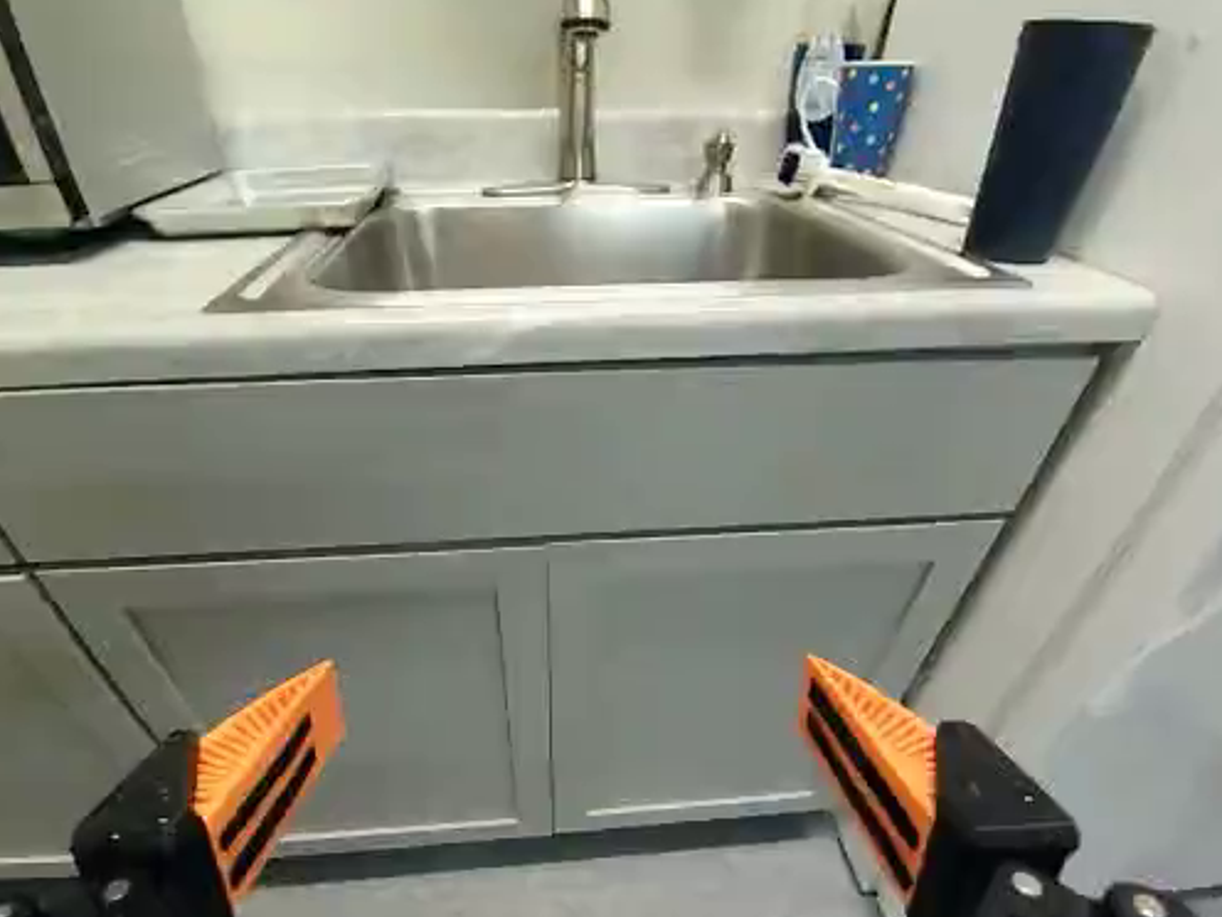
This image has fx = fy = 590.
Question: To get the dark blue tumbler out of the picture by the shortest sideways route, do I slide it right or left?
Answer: Right

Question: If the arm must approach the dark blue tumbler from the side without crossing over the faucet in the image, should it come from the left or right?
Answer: Right

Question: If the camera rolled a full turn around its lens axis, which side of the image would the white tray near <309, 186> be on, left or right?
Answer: Left

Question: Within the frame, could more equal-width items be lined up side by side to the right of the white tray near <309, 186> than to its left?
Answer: Yes

